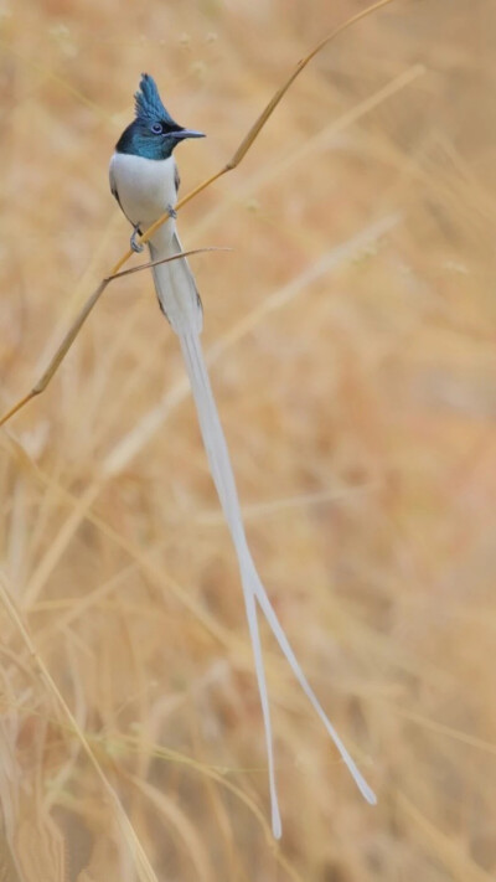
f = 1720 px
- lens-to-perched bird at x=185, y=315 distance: 39.4 inches
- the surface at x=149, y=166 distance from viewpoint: 40.7 inches
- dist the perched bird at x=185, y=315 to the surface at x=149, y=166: 3.9 inches
